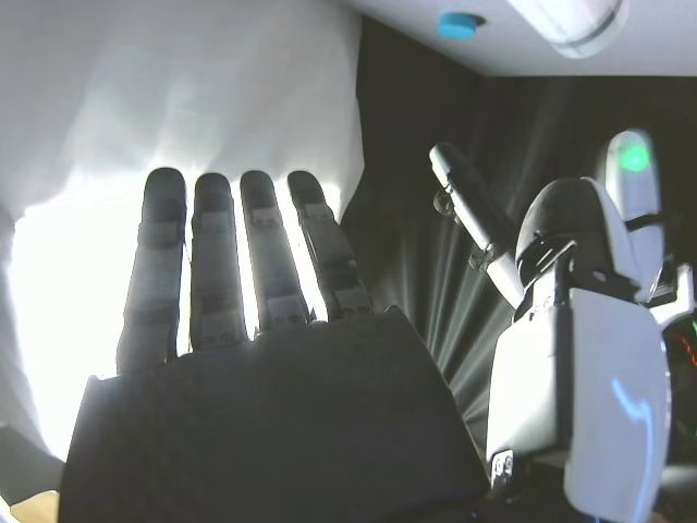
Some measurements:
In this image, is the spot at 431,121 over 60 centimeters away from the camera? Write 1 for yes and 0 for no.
1
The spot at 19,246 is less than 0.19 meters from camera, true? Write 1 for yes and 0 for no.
0
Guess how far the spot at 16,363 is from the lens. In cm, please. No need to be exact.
56 centimeters
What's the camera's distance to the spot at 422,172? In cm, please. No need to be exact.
115 centimeters
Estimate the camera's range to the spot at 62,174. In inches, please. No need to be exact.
16 inches
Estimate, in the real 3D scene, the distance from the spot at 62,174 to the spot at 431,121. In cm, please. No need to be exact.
99 centimeters
